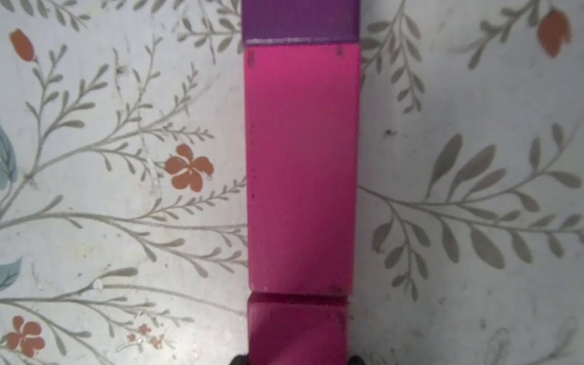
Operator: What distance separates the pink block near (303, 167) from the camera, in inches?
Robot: The camera is 3.0 inches from the pink block near (303, 167).
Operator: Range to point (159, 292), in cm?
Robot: Its depth is about 10.3 centimetres.
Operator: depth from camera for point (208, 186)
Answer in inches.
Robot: Roughly 3.8 inches from the viewpoint.
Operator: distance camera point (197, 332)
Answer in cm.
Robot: I'd estimate 10.3 centimetres.
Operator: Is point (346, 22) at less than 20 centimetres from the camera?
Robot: Yes.
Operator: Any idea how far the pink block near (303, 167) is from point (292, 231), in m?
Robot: Best guess: 0.016 metres.
